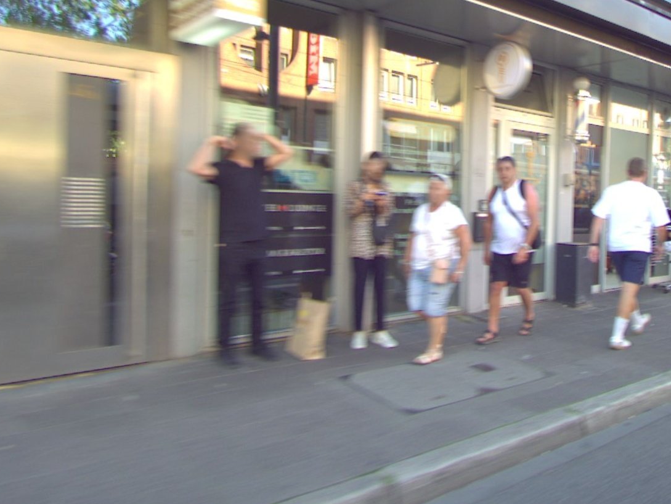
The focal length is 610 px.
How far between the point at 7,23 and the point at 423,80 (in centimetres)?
437

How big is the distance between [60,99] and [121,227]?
93 centimetres

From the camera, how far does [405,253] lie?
5.35 m

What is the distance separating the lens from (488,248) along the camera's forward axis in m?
5.99

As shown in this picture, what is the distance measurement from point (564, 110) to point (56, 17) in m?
5.79

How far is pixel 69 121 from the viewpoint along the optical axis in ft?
14.7

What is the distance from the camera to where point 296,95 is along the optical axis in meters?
7.46

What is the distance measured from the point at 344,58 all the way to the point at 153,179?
206 centimetres

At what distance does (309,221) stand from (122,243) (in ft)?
5.32

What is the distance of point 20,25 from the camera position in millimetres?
4408

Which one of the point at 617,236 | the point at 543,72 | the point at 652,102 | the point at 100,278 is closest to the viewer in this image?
the point at 100,278

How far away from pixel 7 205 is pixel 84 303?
799 mm

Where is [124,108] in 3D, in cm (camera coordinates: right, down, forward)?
(-150, -100, 457)

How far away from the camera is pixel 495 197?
574cm

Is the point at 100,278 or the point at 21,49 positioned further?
the point at 100,278

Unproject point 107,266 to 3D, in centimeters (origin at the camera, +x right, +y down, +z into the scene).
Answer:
(-161, 9, 465)

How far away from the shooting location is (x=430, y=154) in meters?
7.14

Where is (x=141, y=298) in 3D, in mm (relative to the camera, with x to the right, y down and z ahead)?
(-1412, 323, 4811)

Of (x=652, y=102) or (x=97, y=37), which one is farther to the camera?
(x=652, y=102)

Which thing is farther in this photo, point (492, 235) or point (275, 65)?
point (275, 65)

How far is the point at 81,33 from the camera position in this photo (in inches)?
185

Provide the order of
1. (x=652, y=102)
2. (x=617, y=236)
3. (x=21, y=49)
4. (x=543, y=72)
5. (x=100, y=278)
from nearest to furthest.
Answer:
(x=21, y=49) → (x=100, y=278) → (x=617, y=236) → (x=543, y=72) → (x=652, y=102)

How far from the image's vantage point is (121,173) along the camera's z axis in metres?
4.64
